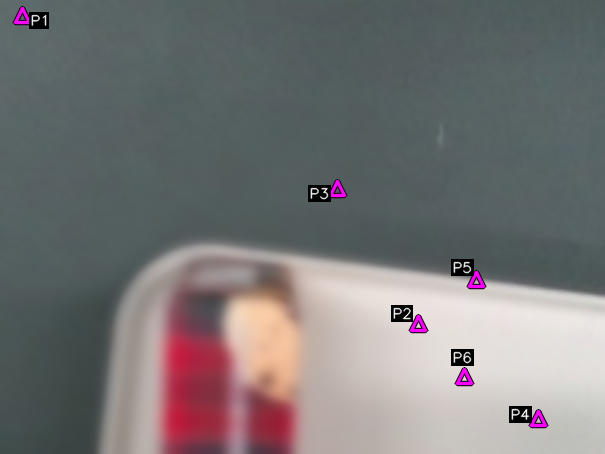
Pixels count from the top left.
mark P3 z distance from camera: 0.31 metres.
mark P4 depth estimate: 0.32 metres.
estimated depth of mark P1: 0.30 metres.
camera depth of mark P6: 0.31 metres.
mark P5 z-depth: 0.32 metres.
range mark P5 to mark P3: 0.06 metres.
